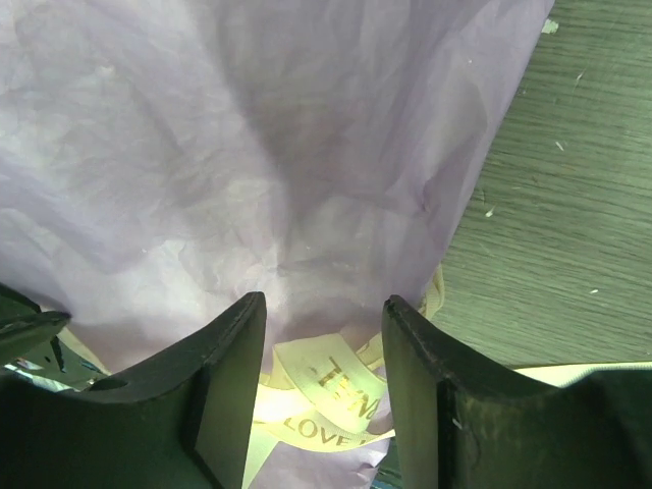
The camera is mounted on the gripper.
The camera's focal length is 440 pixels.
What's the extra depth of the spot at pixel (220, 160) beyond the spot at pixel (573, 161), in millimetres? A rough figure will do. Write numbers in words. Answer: Forty-four millimetres.
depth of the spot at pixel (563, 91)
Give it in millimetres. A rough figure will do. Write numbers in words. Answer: One hundred thirty-three millimetres.
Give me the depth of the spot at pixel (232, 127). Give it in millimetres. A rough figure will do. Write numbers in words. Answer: One hundred seventy-five millimetres.
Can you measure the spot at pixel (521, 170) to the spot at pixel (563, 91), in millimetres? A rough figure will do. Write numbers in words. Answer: Twenty-seven millimetres.
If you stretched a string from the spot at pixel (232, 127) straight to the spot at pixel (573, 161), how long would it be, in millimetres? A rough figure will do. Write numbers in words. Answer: One hundred twenty-three millimetres.
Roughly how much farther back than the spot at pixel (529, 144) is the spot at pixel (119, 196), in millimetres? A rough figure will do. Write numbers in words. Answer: Sixty-four millimetres.
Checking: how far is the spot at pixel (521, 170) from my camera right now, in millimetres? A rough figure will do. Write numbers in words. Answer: One hundred forty-nine millimetres.
